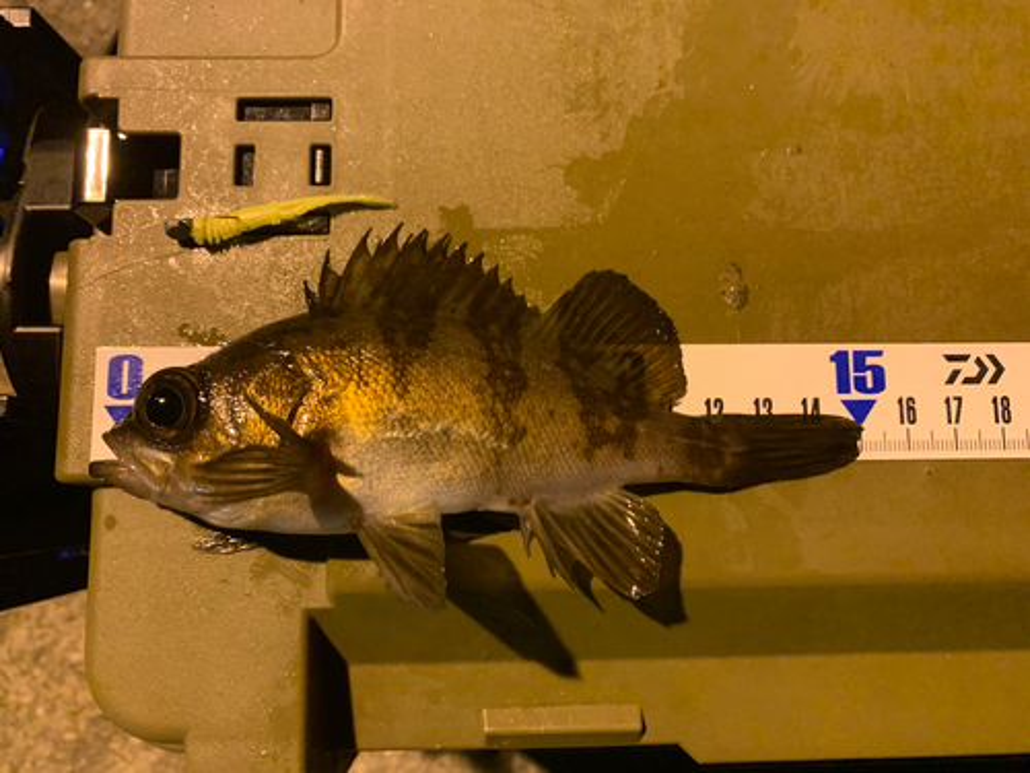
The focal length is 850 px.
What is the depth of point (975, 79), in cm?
19.0
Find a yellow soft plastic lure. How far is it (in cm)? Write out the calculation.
Position in the image: (266, 217)
Endpoints: (169, 233), (394, 203)
Span in the image = √((394 - 169)² + (233 - 203)²) = 227 px
Real span ≈ 4.7 cm
Distance from the camera = focal length · real span / span in the image = 850 · 4.7 / 227 = 17.6 cm
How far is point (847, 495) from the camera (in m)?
0.180
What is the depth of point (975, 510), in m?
0.180
